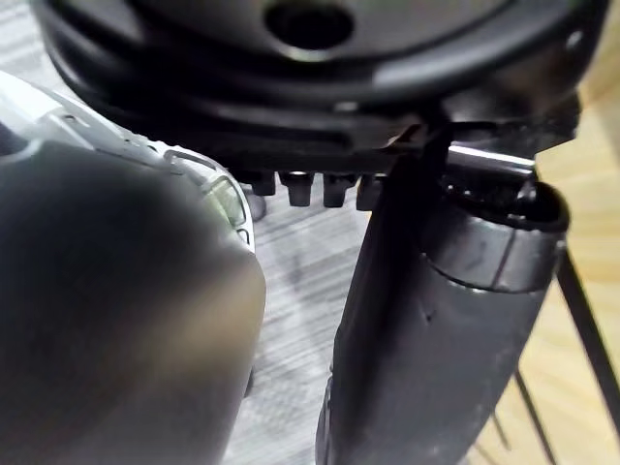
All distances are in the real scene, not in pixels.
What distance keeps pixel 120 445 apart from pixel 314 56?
0.280ft

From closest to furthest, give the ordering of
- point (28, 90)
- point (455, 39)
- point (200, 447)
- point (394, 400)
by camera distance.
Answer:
point (455, 39) < point (394, 400) < point (200, 447) < point (28, 90)

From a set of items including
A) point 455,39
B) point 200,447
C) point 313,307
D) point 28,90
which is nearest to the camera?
point 455,39

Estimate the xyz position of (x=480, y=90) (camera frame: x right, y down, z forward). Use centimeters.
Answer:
(2.4, -2.4, 4.4)

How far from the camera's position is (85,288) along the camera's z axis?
0.066m

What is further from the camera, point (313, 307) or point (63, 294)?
point (313, 307)

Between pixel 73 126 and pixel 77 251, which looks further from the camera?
pixel 73 126

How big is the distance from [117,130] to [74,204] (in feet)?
0.175

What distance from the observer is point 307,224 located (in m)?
0.689

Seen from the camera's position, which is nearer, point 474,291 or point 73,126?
point 474,291

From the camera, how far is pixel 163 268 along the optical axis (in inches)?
3.09

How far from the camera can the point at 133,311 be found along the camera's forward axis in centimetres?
7.1

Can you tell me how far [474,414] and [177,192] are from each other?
0.102 metres

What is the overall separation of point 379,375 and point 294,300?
67.1 cm

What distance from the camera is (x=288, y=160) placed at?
6.7 cm

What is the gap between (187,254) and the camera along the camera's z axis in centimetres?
8.4

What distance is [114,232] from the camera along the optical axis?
0.076 metres

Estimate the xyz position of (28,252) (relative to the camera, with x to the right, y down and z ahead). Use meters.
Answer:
(-0.063, 0.001, 0.062)

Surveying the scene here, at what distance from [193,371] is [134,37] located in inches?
2.90

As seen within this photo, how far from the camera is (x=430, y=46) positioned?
1.56 inches

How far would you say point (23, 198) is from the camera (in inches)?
2.76

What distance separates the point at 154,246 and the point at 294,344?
2.302 feet

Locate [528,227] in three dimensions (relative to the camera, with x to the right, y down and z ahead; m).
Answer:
(0.032, -0.003, 0.045)
